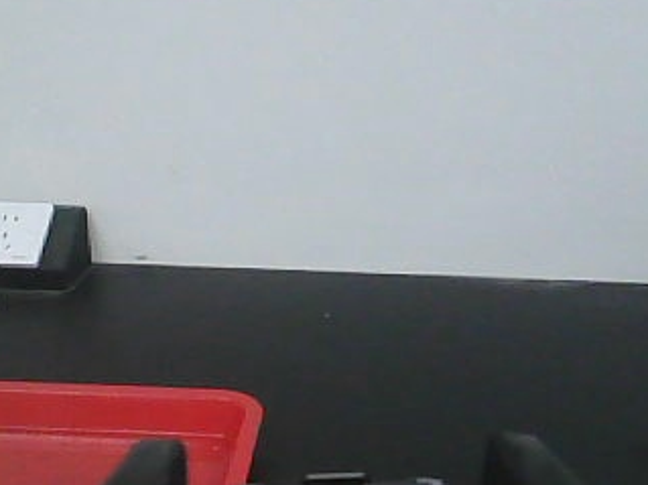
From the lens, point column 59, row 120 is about 44 inches away.
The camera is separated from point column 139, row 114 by 43 inches.
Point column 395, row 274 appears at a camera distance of 45 inches.
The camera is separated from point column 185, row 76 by 42 inches.
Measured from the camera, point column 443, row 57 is 41 inches away.
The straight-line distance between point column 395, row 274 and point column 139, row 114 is 13 inches.
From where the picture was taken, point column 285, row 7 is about 41 inches away.
